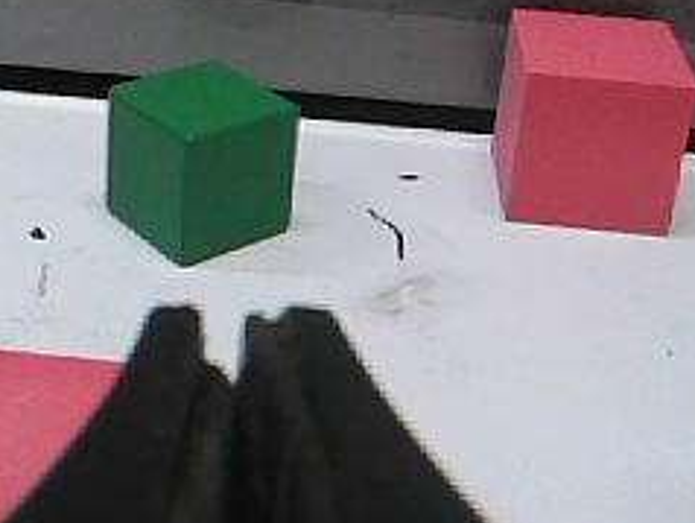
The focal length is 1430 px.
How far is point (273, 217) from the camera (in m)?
0.505
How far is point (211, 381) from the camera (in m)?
0.111
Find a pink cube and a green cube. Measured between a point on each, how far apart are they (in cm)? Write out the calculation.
Pink cube: at (594, 118), depth ≈ 50.9 cm
Green cube: at (205, 141), depth ≈ 47.2 cm
Difference in the image plane ≈ 13.7 cm
Depth difference = 50.9 − 47.2 = 3.7 cm
Straight-line distance = √(difference in the image plane² + depth difference²) = √(13.7² + 3.7²) = 14.2 cm
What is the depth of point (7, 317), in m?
0.454
